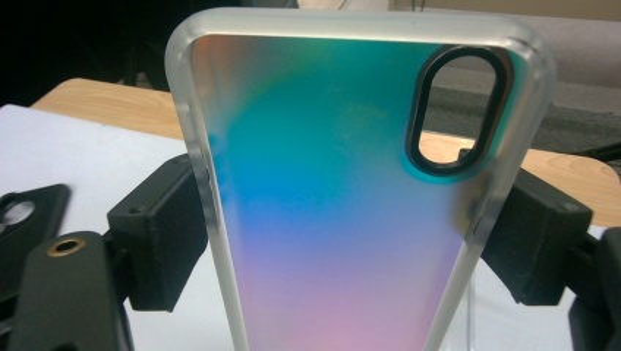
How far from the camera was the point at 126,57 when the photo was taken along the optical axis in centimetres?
136.5

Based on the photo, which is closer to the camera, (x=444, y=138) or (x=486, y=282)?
(x=486, y=282)

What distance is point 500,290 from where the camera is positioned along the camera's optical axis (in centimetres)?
24.6

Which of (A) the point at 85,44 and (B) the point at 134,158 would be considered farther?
(A) the point at 85,44

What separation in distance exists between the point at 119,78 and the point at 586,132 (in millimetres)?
1930

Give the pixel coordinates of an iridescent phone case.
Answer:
(344, 198)

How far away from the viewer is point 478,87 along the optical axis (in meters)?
1.454

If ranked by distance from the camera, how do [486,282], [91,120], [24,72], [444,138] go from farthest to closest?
[24,72] → [91,120] → [444,138] → [486,282]

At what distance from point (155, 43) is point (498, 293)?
4.989 feet

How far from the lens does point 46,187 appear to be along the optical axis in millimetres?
359

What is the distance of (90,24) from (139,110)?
3.409 feet

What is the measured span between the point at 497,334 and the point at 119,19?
155.1 centimetres

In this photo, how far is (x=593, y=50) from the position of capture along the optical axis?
1.504 metres

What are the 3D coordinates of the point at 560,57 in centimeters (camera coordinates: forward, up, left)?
(150.4, 56.0, -119.1)

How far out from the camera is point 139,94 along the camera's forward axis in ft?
1.665

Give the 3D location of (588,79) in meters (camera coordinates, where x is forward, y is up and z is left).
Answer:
(1.398, 0.423, -1.229)

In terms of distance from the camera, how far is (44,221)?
1.075 feet

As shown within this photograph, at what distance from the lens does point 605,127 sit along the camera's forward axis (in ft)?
4.034
